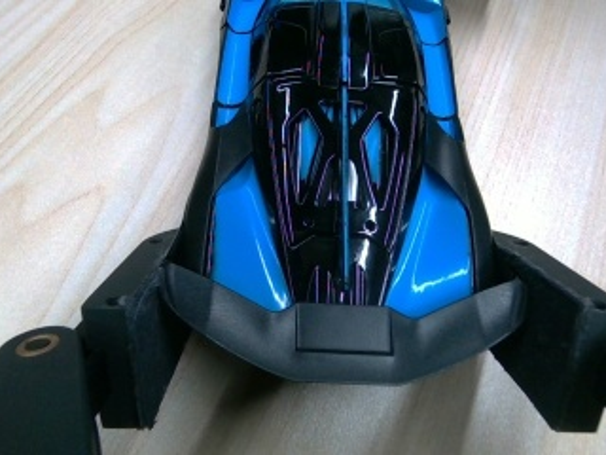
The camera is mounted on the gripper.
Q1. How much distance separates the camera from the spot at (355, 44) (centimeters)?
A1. 8.8 cm

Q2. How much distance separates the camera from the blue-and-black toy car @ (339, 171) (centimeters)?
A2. 8.0 cm

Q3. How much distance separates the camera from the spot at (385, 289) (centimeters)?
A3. 7.5 cm

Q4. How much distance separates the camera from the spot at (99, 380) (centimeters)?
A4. 6.2 cm

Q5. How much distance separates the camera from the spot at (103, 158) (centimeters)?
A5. 12.2 cm

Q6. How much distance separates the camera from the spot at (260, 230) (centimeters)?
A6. 7.8 cm

